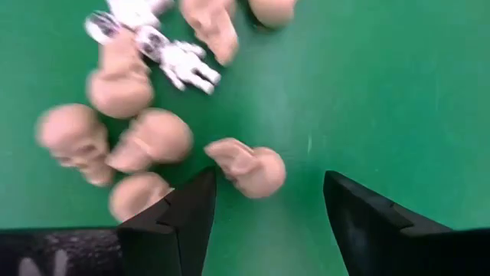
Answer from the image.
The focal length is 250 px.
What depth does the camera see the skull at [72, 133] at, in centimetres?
8.5cm.
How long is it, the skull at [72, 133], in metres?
0.032m.
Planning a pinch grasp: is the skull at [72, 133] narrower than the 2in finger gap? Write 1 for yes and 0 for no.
1
